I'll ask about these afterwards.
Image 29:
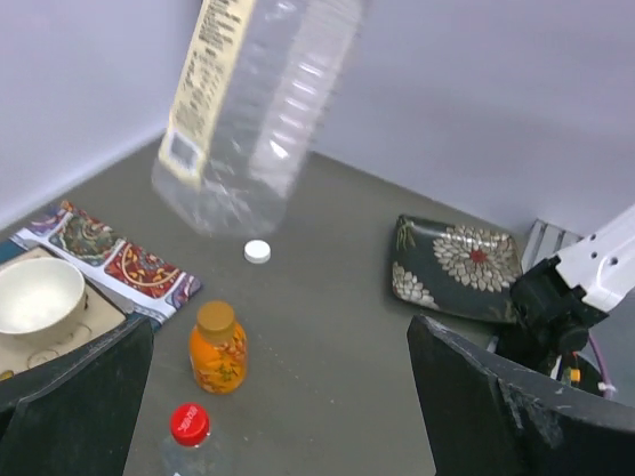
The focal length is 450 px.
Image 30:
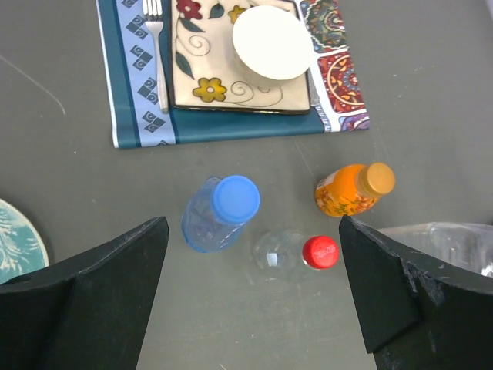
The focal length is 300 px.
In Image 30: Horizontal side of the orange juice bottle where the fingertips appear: left
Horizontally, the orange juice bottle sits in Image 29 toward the left.
